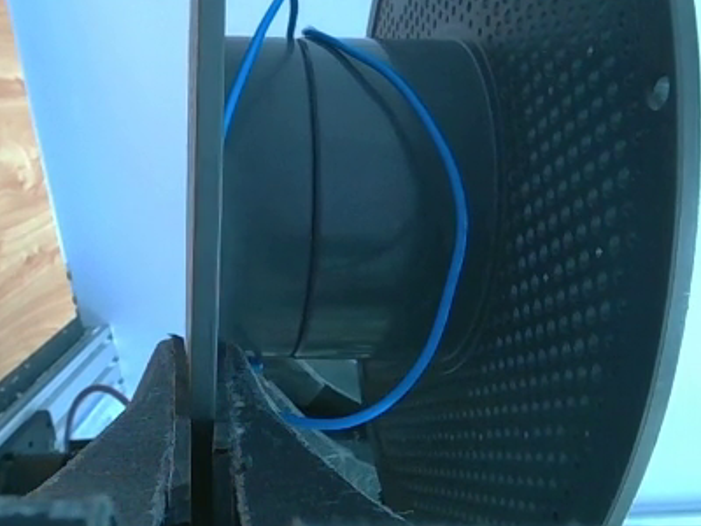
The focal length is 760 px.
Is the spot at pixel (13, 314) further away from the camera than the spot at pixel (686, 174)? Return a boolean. true
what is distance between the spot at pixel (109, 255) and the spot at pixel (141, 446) approximately 32.4 inches
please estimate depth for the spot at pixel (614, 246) approximately 6.4 inches
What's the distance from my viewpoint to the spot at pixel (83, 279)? approximately 33.2 inches
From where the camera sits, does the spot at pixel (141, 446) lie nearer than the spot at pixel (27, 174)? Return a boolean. true
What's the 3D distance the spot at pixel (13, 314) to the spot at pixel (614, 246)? approximately 24.3 inches
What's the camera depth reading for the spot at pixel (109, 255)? approximately 34.2 inches
